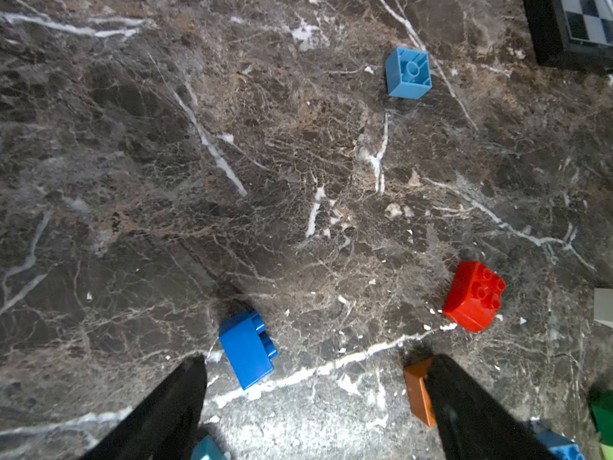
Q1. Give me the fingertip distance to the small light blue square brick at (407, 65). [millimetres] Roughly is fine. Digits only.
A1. 232

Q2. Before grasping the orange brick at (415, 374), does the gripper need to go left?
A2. No

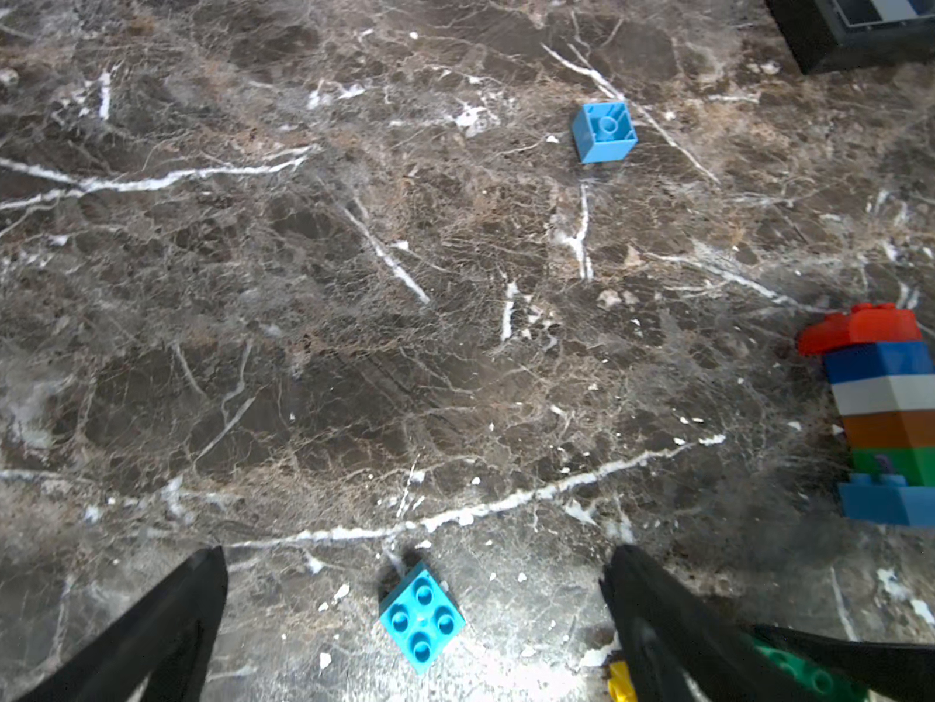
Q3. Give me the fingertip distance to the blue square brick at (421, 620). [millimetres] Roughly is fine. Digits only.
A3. 127

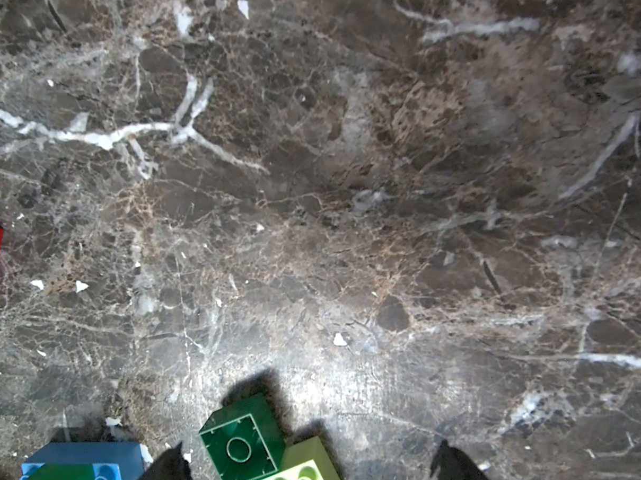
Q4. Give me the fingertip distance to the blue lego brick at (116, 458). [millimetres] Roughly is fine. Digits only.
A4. 163

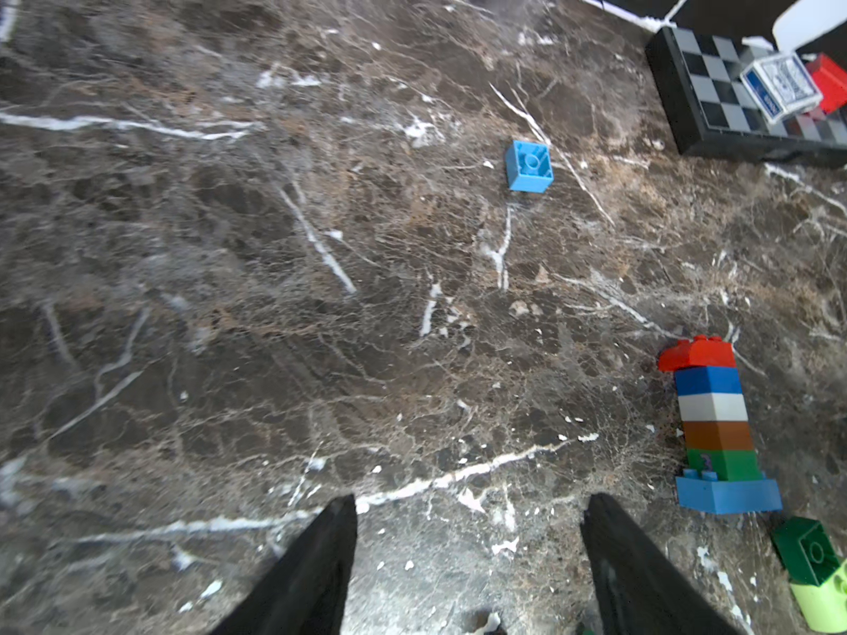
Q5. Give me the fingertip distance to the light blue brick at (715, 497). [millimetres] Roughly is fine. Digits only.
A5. 242

